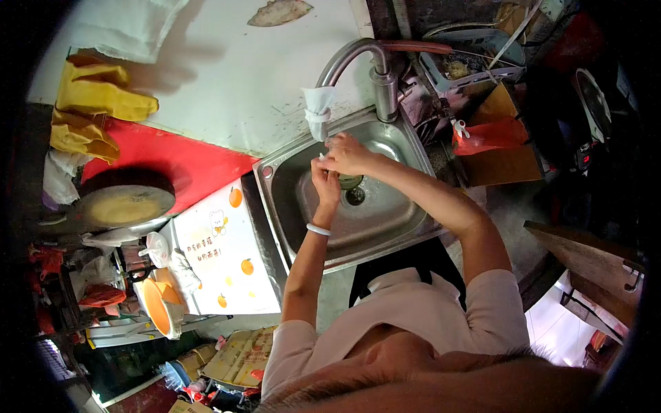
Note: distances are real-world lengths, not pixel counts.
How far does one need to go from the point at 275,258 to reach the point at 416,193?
515 mm

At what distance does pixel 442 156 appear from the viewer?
45.70 inches

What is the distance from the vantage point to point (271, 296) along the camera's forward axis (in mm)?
657

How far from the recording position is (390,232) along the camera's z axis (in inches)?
27.06

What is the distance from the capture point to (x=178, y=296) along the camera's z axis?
78.8 cm

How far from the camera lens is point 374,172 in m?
0.356

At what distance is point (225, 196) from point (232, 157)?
0.654 feet

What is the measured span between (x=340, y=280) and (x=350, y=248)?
69.3 centimetres

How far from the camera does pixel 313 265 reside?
428mm

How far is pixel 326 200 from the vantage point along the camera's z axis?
458 millimetres

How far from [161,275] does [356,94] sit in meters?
1.291

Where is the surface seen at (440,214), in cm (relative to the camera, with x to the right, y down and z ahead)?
(17.4, 1.2, 29.9)

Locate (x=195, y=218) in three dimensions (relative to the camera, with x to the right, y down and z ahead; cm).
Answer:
(-55.9, 5.0, 76.0)

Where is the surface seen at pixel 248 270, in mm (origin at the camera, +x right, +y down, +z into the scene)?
(-285, 225, 684)

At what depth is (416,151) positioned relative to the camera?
510mm

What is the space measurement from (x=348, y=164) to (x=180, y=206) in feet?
2.471

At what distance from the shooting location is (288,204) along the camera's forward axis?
2.501 ft

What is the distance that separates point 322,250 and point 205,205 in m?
0.564
